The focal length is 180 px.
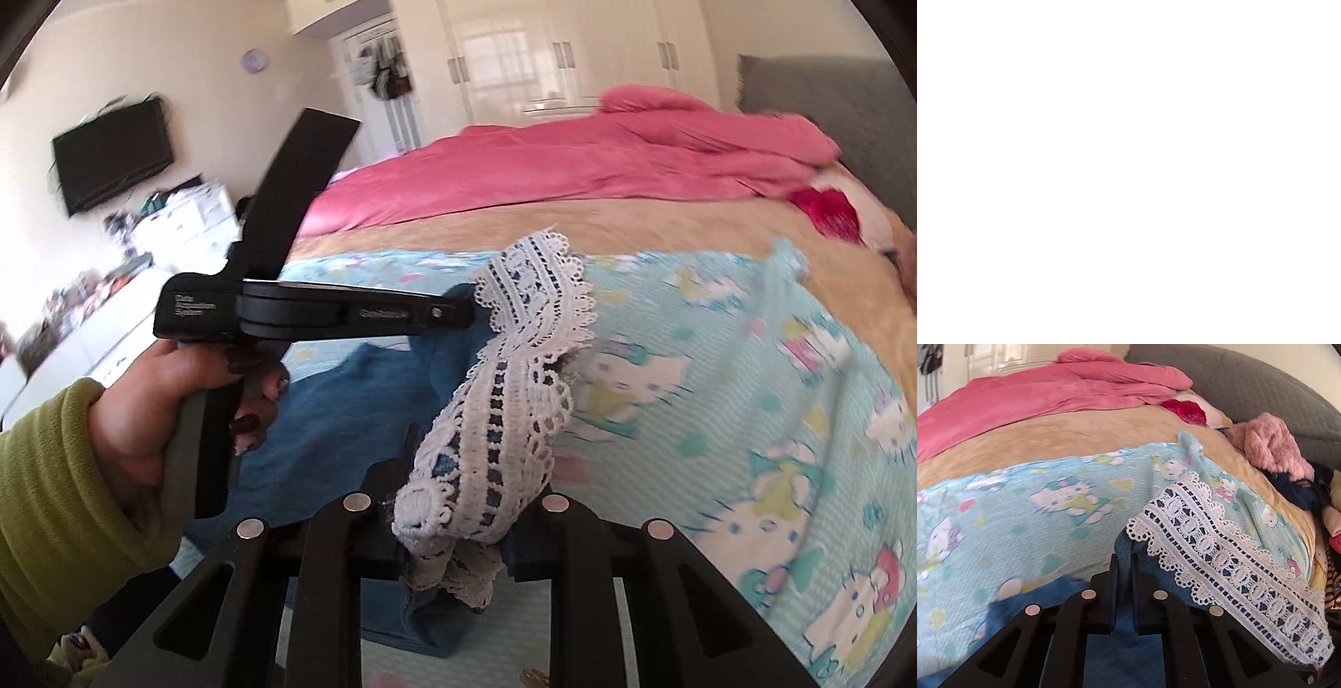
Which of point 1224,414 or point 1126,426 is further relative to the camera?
point 1224,414

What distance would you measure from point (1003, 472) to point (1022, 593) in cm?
23.0

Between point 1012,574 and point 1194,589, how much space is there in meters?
0.183

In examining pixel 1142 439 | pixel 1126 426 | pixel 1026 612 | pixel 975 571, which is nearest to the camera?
pixel 1026 612

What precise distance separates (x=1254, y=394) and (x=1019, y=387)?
3.905ft

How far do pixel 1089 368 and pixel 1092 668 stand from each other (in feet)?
3.369

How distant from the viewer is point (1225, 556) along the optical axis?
12.4 cm

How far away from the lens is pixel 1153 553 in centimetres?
12.7

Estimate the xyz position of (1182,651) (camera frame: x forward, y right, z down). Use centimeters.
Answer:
(4.5, 1.8, 4.5)

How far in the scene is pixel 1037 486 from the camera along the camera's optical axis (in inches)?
10.21

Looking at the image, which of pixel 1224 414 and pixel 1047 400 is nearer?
pixel 1047 400

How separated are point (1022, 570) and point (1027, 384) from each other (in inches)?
26.00

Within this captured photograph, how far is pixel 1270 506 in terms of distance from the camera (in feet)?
1.247

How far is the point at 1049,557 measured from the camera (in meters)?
0.188

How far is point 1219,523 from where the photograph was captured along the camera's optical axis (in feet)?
0.446

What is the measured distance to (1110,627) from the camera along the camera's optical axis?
0.062 meters

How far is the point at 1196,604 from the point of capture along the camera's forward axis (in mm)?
111

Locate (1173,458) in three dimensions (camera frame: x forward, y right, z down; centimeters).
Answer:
(39.3, 10.3, -13.3)

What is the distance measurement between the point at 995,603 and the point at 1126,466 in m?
0.305

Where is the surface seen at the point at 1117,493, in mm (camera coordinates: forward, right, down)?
(286, -18, -36)

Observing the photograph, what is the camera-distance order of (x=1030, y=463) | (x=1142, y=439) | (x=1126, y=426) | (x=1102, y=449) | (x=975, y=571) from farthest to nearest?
(x=1126, y=426) > (x=1142, y=439) > (x=1102, y=449) > (x=1030, y=463) > (x=975, y=571)

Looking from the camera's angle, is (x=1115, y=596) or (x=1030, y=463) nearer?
(x=1115, y=596)

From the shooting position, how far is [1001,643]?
40 mm
